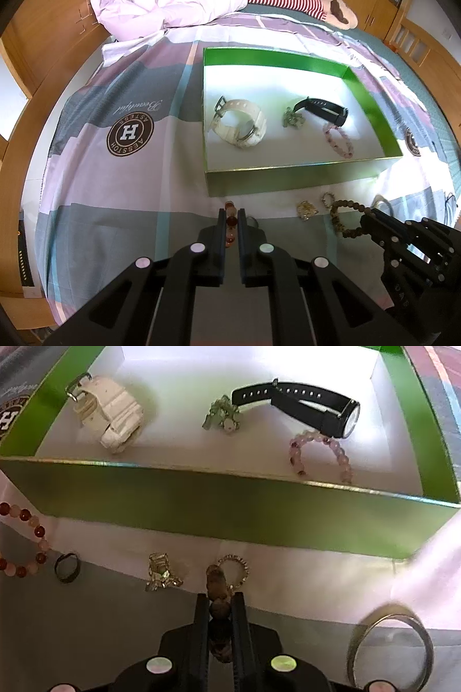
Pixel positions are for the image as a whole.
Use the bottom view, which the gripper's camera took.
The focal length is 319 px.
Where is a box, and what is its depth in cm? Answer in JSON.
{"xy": [225, 507], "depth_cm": 17.0}
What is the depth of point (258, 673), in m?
0.08
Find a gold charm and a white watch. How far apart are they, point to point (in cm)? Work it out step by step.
Gold charm: at (163, 571), depth ~ 19.9 cm
White watch: at (112, 418), depth ~ 20.5 cm
Offset across the image ~ 11.1 cm
Depth offset = 20.5 - 19.9 = 0.6 cm
Straight-line distance = sqrt(offset across the image**2 + depth offset**2) = sqrt(11.1**2 + 0.6**2) = 11.1 cm
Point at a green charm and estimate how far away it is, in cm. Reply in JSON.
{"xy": [223, 418], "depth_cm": 25.0}
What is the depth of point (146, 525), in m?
0.21
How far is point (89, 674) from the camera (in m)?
0.17
